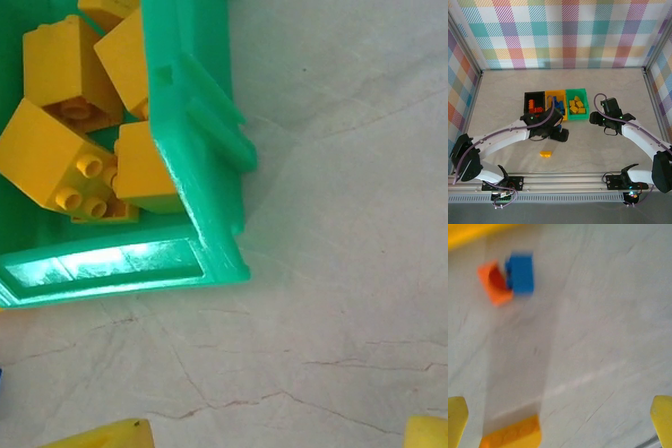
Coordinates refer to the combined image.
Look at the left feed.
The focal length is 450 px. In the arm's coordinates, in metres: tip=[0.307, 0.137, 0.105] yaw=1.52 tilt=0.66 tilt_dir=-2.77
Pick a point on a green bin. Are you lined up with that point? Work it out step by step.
Green bin: at (209, 204)
Going straight down, the gripper lands at: (344, 387)
Error right in the picture ≈ -0.033 m
Error up in the picture ≈ 0.063 m
Picture right, in the arm's axes = (cos(yaw), sin(yaw)) = (cos(1.52), sin(1.52)) = (0.051, 0.999)
Picture up, in the arm's axes = (-sin(yaw), cos(yaw)) = (-0.999, 0.051)
Move = error right × picture right + error up × picture up = -0.033 × (0.051, 0.999) + 0.063 × (-0.999, 0.051) = (-0.065, -0.030) m
Goal = tip + move = (0.307, 0.137) + (-0.065, -0.030) = (0.242, 0.107) m
Distance to move = √((-0.065)² + (-0.030)²) = 0.072 m
Lined up (within 0.02 m)? 0.072 ≥ 0.02, so no
